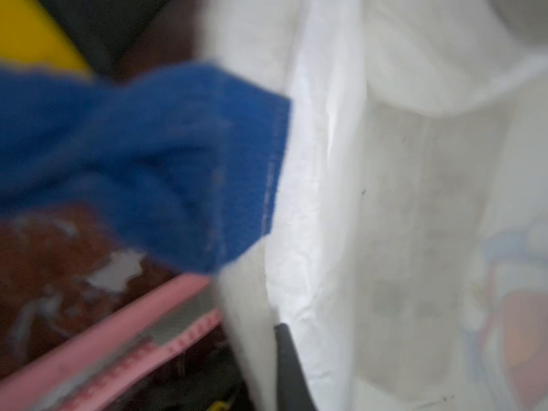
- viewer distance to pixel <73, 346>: 8.4 cm.
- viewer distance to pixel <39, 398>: 7.8 cm.
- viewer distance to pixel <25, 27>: 6.1 cm.
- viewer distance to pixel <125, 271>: 9.8 cm.
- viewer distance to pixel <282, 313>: 8.6 cm.
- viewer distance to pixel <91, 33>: 7.2 cm.
